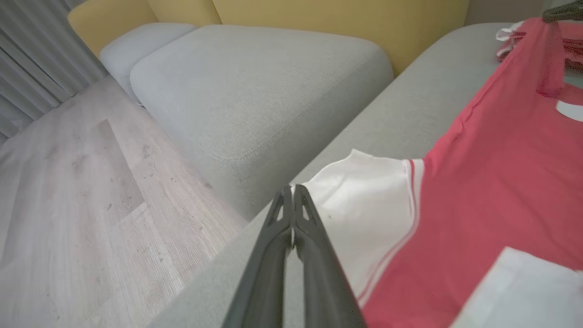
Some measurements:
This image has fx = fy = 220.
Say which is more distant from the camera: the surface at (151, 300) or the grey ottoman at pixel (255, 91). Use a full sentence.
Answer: Out of the surface at (151, 300) and the grey ottoman at pixel (255, 91), the one further from the camera is the surface at (151, 300).
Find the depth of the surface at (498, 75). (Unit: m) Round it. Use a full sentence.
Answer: Seen from the camera, the surface at (498, 75) lies at a depth of 0.22 metres.
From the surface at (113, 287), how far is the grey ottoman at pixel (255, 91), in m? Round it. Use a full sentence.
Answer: Measured point to point, the surface at (113, 287) and the grey ottoman at pixel (255, 91) are 0.81 metres apart.
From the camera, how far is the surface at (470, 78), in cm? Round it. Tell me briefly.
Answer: The depth of the surface at (470, 78) is 35 centimetres.
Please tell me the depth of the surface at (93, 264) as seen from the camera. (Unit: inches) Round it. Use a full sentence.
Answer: The range from the camera to the surface at (93, 264) is 32 inches.
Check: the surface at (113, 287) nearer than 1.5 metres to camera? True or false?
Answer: True
